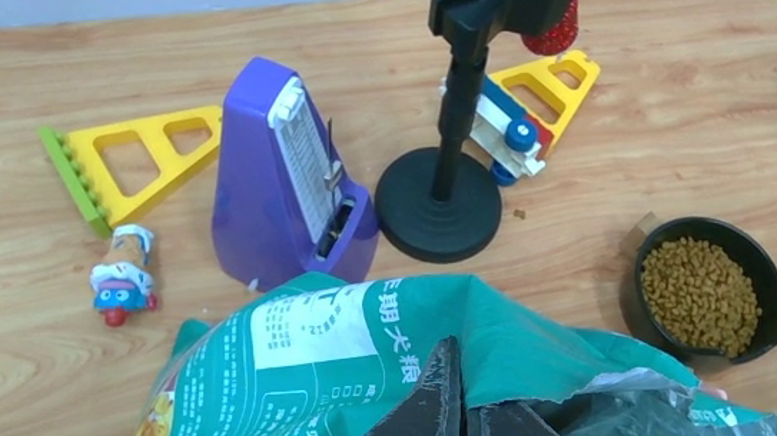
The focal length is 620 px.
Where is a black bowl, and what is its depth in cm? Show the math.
Pixel: (719, 233)
Edge pixels: (629, 326), (772, 262)
Size in the image = √((772 − 629)² + (326 − 262)²) = 157 px
Real size ≈ 13.2 cm
Distance from the camera = focal length × real size / size in the image = 620 × 13.2 / 157 = 52.1 cm
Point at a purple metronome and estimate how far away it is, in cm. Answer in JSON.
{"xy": [292, 220], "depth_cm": 39.4}
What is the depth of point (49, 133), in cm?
48.2
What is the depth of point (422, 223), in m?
0.515
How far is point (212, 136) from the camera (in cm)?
52.8
